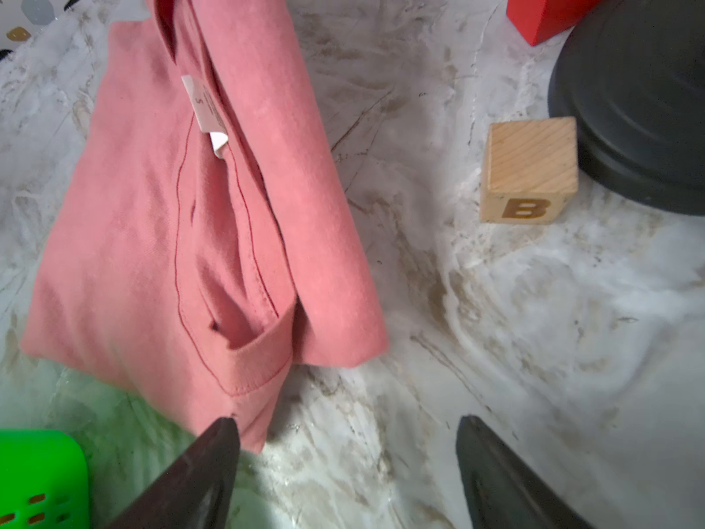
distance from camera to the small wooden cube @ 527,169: 113 mm
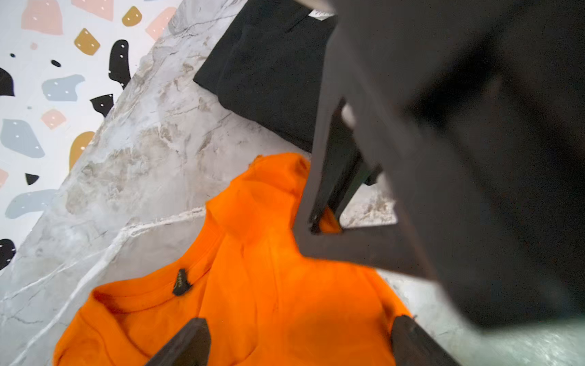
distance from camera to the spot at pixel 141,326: 161 mm
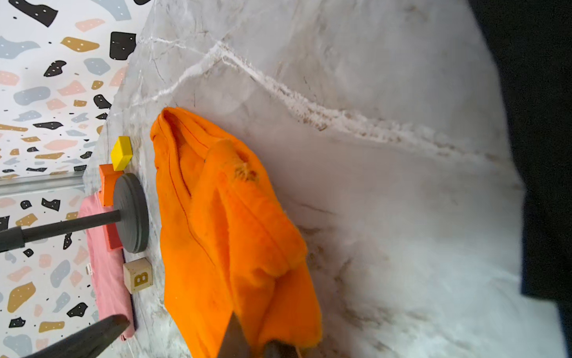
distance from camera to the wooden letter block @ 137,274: 343 mm
